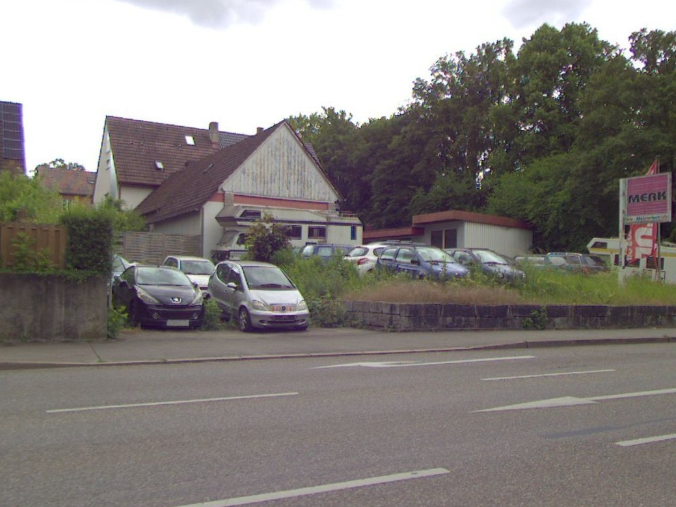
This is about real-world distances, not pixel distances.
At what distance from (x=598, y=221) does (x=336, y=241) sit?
1999 cm

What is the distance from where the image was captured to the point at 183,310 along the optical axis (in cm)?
1511

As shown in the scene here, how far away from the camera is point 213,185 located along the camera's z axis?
31.0 metres

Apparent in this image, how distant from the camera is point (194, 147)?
5196cm

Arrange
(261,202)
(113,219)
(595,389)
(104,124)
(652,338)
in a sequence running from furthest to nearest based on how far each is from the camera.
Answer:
(104,124) > (261,202) > (652,338) > (113,219) > (595,389)

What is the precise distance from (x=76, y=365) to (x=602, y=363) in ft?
27.7

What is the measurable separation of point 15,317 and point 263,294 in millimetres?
5672

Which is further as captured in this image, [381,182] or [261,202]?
[381,182]

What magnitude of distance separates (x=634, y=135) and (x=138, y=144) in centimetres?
3438

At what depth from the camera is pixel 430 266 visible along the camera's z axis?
18.3 metres

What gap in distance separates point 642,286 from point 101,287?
53.3ft

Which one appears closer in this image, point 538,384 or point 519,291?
point 538,384

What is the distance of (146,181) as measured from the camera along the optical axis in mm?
47796

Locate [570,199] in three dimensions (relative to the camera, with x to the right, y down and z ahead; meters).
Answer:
(14.11, -3.14, 39.47)

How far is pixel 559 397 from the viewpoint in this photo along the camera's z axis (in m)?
7.77

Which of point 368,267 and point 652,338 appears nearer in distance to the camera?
point 652,338

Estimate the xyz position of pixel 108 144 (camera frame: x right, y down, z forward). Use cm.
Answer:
(-1730, -790, 4801)

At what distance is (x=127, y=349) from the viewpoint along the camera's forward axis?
35.5 ft

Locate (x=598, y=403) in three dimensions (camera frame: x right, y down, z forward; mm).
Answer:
(3023, 1679, 7475)

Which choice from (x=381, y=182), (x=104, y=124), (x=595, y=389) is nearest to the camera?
(x=595, y=389)

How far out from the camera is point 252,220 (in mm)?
28669

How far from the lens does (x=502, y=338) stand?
1402 cm

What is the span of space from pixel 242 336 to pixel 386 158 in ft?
154
